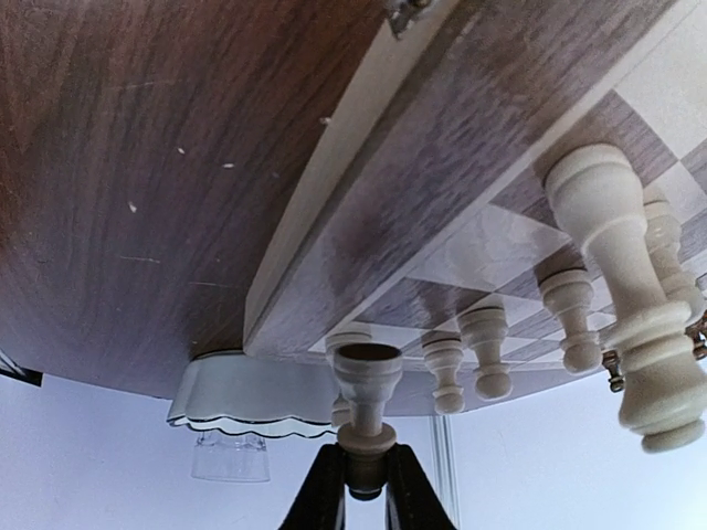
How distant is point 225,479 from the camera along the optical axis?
306mm

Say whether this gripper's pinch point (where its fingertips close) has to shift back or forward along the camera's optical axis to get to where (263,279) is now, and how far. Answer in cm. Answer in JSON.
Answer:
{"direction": "forward", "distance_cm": 2.6}

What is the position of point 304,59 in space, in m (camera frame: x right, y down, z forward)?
(-0.010, -0.038, 0.063)

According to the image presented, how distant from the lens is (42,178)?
0.259ft

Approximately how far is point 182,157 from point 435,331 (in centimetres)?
9.6

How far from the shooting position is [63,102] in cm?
6.1

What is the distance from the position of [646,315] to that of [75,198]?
134 millimetres

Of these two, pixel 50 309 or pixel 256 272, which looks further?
pixel 50 309

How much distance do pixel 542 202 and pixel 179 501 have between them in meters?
0.531

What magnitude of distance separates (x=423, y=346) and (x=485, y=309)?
0.037 meters

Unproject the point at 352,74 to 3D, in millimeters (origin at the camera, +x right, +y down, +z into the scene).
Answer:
(-1, -37, 67)

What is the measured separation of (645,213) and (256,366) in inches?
7.76

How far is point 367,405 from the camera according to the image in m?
0.084

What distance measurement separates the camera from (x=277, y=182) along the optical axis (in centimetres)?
9.3

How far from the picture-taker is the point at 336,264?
83 millimetres

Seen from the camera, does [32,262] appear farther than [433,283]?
Yes

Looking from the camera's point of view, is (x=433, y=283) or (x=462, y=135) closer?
(x=462, y=135)

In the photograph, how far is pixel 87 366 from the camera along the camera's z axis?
0.265 meters

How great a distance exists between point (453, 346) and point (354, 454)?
64 millimetres

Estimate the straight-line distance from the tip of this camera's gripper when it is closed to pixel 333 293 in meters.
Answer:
0.048

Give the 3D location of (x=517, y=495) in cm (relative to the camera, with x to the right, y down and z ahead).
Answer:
(27.9, 41.1, 53.3)

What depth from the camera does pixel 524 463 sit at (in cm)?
54.4

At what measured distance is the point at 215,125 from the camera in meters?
0.075

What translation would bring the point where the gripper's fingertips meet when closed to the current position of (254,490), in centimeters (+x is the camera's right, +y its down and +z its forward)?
(-15.1, 27.3, 36.3)

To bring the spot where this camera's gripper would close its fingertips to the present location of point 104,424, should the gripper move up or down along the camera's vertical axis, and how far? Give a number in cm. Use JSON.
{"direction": "down", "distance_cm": 15.2}

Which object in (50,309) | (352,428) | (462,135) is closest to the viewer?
(462,135)

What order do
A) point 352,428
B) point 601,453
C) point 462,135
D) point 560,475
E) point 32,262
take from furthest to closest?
point 560,475
point 601,453
point 32,262
point 352,428
point 462,135
